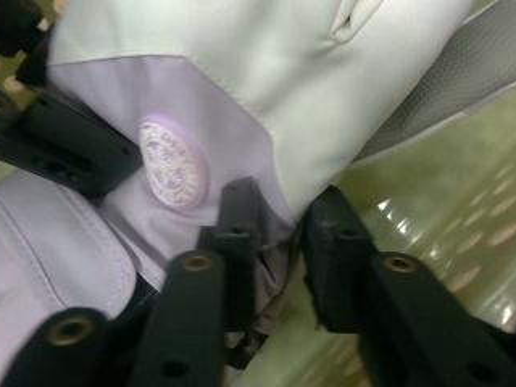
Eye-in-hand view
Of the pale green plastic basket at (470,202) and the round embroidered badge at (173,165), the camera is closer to the round embroidered badge.
